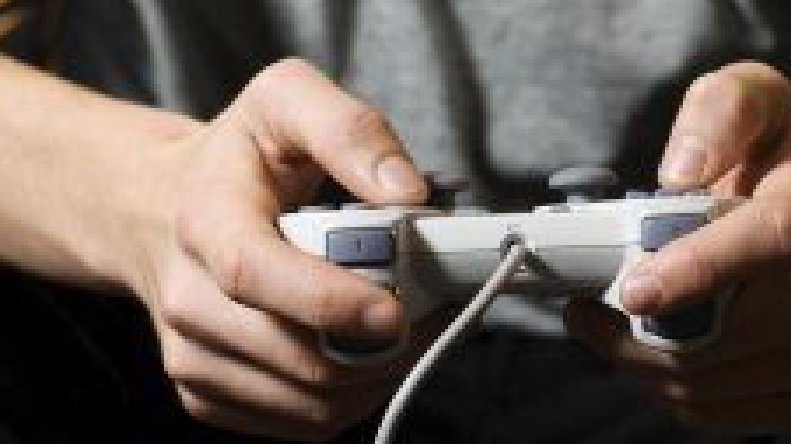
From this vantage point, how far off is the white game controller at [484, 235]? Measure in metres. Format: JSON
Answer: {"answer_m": 1.066}
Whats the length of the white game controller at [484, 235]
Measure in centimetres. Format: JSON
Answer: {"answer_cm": 15.0}
